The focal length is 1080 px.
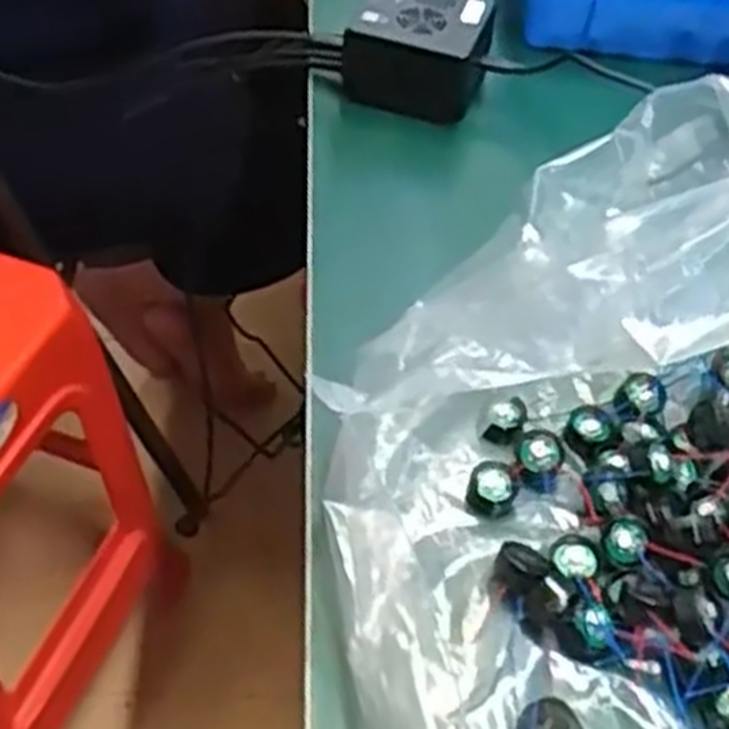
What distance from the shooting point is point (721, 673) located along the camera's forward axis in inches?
15.72

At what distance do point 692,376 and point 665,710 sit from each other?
0.16 m

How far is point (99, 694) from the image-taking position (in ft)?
3.93

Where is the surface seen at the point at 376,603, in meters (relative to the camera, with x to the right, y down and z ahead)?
(0.004, 0.087, 0.407)

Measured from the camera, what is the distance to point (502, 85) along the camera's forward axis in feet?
2.22

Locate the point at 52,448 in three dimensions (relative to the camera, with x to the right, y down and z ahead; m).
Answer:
(-0.350, 0.093, 1.217)

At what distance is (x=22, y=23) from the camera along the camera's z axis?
1.00 m

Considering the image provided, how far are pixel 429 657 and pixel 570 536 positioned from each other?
0.251 feet

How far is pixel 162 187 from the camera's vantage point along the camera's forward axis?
3.243 feet

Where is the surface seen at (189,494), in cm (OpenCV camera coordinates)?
(-20.7, 15.2, 129.0)

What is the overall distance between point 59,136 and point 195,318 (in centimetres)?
60.3

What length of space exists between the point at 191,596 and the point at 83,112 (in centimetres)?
63.9

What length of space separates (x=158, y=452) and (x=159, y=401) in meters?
0.28

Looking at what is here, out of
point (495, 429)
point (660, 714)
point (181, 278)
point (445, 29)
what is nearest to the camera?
point (660, 714)

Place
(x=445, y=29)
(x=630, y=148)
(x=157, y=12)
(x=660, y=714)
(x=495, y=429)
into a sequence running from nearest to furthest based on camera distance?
(x=660, y=714)
(x=495, y=429)
(x=630, y=148)
(x=445, y=29)
(x=157, y=12)

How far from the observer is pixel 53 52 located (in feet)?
3.40

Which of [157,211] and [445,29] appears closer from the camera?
[445,29]

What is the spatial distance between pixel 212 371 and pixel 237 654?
44.0 centimetres

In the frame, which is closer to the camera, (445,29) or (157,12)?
(445,29)

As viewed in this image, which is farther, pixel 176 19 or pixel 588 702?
pixel 176 19

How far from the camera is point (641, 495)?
453 mm

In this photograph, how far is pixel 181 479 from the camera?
4.256 feet

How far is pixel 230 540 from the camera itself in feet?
4.27
